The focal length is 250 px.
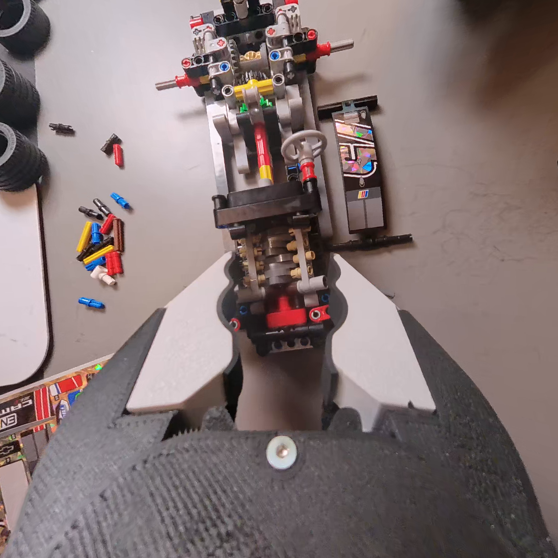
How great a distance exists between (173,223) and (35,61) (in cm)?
18.1

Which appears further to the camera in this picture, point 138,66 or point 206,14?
point 138,66

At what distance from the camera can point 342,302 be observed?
0.10 m

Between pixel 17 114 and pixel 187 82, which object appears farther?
pixel 17 114

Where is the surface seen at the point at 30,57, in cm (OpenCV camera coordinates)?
(-20.2, -18.0, 21.0)

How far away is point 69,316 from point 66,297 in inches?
0.58

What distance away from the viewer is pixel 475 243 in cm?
16.4

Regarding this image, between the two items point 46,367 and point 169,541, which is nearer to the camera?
point 169,541

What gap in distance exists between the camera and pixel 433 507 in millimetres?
43

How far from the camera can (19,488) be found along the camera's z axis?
0.600 feet

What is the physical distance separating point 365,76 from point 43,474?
0.815 feet

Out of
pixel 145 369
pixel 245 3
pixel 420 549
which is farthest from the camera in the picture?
pixel 245 3

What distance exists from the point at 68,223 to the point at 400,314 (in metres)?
0.24

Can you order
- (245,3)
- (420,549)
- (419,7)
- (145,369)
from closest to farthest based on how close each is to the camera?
(420,549), (145,369), (245,3), (419,7)

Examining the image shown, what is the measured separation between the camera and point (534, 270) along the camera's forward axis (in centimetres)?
15.8

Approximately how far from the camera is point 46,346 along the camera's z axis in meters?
0.19

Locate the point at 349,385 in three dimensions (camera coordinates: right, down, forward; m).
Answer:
(0.019, 0.029, 0.067)

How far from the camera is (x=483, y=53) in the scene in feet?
0.56

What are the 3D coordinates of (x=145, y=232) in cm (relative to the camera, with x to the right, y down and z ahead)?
(-9.8, -3.4, 18.9)

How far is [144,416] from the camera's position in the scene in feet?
0.20

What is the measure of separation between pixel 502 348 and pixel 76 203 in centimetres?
31.4

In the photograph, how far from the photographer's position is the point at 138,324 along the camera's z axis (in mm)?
184

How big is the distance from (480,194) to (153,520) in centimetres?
22.0
